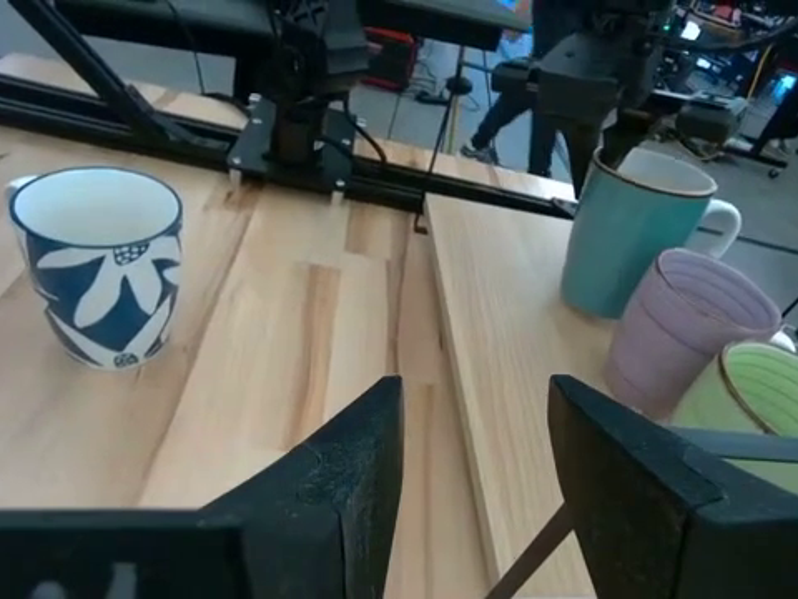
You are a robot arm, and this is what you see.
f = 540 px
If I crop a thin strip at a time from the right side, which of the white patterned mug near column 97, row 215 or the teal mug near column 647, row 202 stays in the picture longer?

the white patterned mug

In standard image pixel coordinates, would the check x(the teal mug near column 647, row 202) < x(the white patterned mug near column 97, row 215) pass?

no

